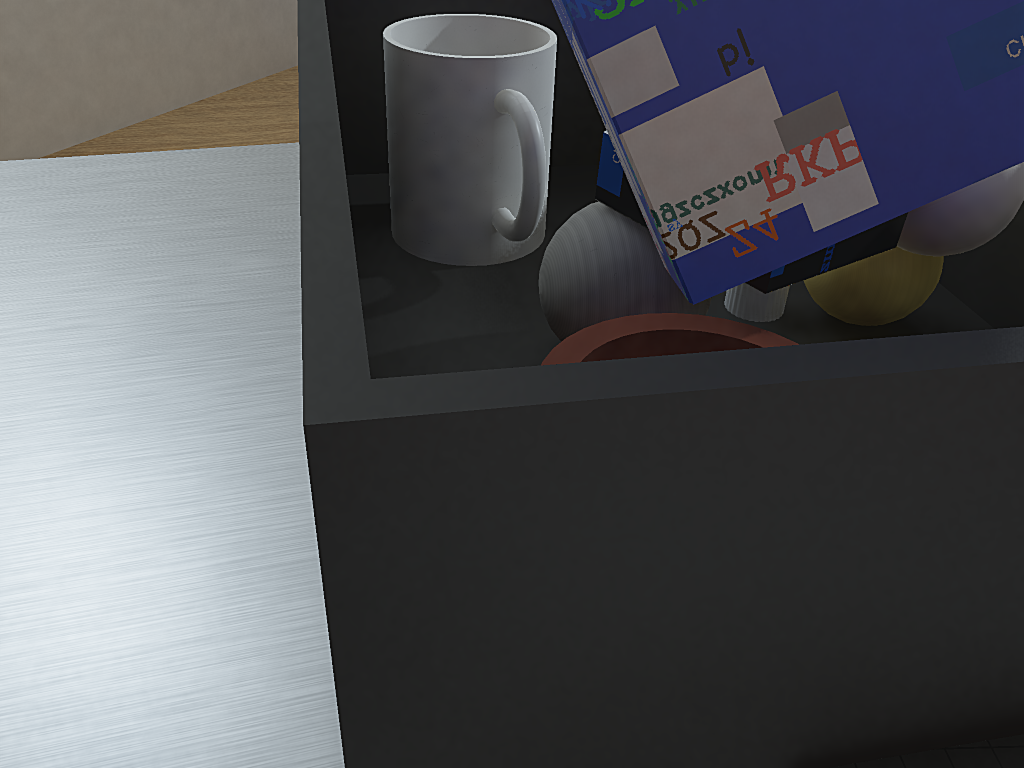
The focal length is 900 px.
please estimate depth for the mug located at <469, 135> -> about 39.3 cm
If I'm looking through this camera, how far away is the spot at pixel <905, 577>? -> about 18.4 cm
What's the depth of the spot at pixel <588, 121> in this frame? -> about 52.5 cm
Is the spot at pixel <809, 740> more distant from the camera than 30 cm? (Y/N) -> N
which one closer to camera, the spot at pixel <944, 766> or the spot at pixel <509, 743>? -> the spot at pixel <509, 743>
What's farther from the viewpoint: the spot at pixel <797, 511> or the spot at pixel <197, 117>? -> the spot at pixel <197, 117>
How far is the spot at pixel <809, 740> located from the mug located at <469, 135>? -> about 27.8 cm
